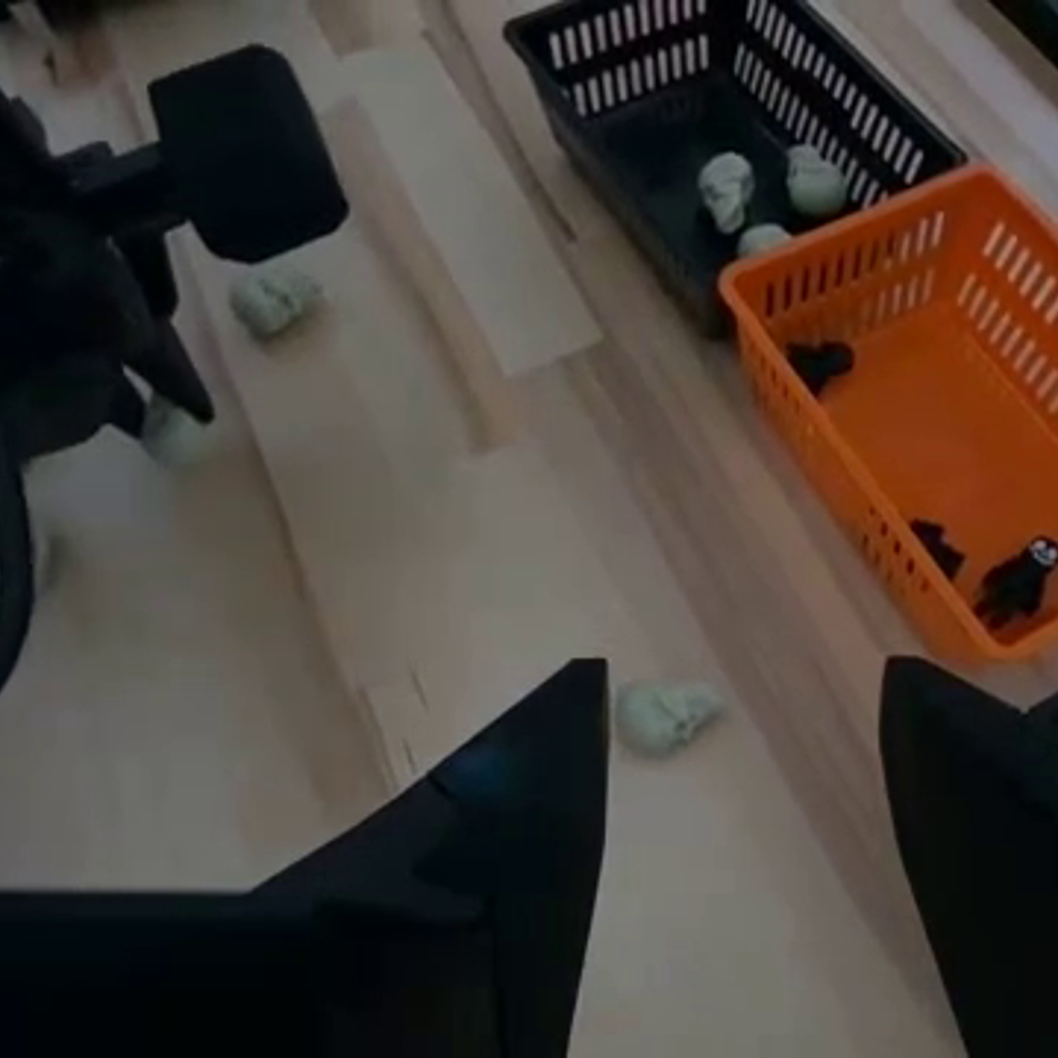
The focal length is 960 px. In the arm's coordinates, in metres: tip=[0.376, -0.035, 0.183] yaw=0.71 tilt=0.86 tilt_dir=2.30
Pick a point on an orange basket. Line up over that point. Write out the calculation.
Orange basket: at (1024, 424)
Spot straight below the gripper: (698, 919)
Offset right in the picture ≈ 0.124 m
Offset up in the picture ≈ 0.169 m
Picture right, in the arm's axes = (cos(yaw), sin(yaw)) = (cos(0.71), sin(0.71)) = (0.758, 0.652)
Picture up, in the arm's axes = (-sin(yaw), cos(yaw)) = (-0.652, 0.758)
Move = offset right × picture right + offset up × picture up = 0.124 × (0.758, 0.652) + 0.169 × (-0.652, 0.758) = (-0.016, 0.209) m
New position = tip + move = (0.376, -0.035) + (-0.016, 0.209) = (0.360, 0.174) m
Distance to move = √((-0.016)² + 0.209²) = 0.210 m
Lined up before moving (within 0.02 m)? 0.210 ≥ 0.02, so no
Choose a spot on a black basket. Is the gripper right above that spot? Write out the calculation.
Black basket: at (677, 77)
Spot straight below the gripper: (698, 919)
Offset right in the picture ≈ -0.001 m
Offset up in the picture ≈ 0.347 m
Picture right, in the arm's axes = (cos(yaw), sin(yaw)) = (cos(0.71), sin(0.71)) = (0.758, 0.652)
Picture up, in the arm's axes = (-sin(yaw), cos(yaw)) = (-0.652, 0.758)
Move = offset right × picture right + offset up × picture up = -0.001 × (0.758, 0.652) + 0.347 × (-0.652, 0.758) = (-0.227, 0.262) m
New position = tip + move = (0.376, -0.035) + (-0.227, 0.262) = (0.149, 0.227) m
Distance to move = √((-0.227)² + 0.262²) = 0.347 m
Lined up (within 0.02 m)? 0.347 ≥ 0.02, so no
